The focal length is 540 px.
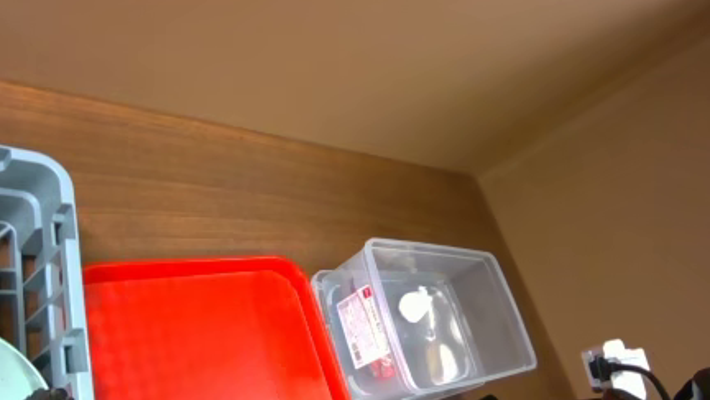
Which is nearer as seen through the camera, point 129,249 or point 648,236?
point 129,249

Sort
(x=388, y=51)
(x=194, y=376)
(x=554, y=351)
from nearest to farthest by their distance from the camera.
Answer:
(x=194, y=376) → (x=388, y=51) → (x=554, y=351)

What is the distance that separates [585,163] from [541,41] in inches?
14.19

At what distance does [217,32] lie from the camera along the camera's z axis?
0.54 metres

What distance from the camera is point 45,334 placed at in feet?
1.19

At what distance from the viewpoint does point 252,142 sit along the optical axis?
0.70 metres

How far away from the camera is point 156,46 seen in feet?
1.73

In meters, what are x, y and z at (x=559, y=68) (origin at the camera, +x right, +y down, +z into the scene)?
(0.316, -0.203, 0.845)

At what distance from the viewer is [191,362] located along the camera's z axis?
1.596ft

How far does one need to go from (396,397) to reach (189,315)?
0.781 ft

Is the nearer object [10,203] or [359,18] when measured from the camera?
[10,203]

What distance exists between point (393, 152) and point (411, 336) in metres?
0.33

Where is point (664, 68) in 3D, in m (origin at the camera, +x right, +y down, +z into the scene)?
(0.540, -0.229, 0.954)

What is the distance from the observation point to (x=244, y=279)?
0.58 meters

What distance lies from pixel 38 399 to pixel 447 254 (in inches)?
26.95

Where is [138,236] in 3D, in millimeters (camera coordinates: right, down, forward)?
(-212, 36, 515)

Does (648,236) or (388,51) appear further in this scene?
(648,236)

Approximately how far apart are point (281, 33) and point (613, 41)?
1.771 feet

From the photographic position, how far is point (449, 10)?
0.63 m

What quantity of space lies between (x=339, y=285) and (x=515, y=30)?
1.314 feet

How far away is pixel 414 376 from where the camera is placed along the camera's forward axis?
0.70 metres

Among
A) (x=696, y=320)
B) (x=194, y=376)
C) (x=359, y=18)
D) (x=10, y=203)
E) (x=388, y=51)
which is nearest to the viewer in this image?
(x=10, y=203)

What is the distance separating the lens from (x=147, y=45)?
1.704ft
